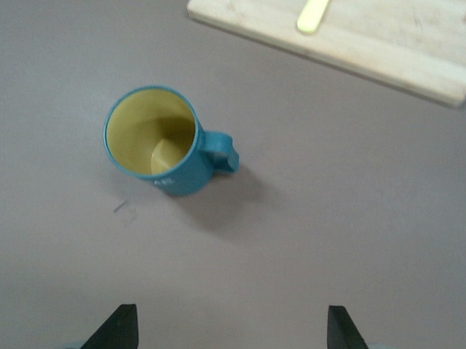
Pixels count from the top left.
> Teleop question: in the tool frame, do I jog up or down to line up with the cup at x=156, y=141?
up
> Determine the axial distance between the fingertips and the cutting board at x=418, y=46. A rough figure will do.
0.20 m
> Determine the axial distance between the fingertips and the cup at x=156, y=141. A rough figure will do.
0.21 m
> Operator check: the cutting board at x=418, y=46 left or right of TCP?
right
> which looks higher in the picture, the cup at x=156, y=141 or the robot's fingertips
the cup at x=156, y=141
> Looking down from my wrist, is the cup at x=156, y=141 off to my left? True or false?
true
